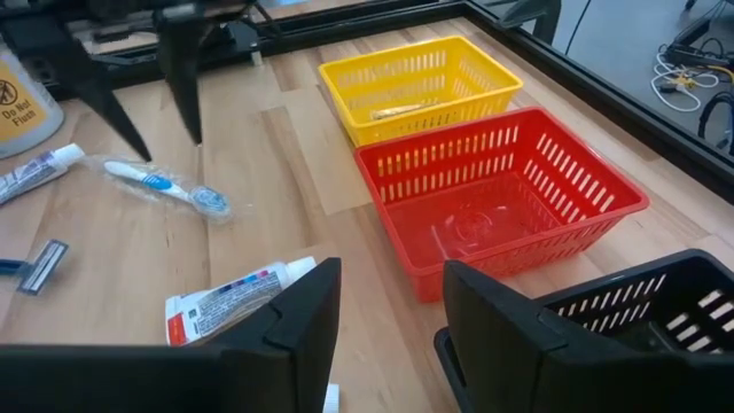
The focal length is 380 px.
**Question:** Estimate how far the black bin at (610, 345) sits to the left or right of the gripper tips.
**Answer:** right 3.0 centimeters

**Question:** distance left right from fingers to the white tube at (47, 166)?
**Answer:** left 30.0 centimeters

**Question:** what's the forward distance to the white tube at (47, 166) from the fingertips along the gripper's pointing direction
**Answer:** 23.3 centimeters

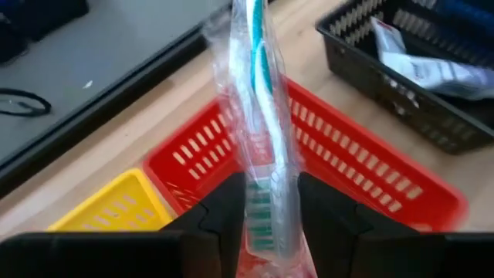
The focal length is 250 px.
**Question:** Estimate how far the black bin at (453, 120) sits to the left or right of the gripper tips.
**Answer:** right 11.9 centimeters

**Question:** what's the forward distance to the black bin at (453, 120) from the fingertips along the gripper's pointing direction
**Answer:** 5.6 centimeters

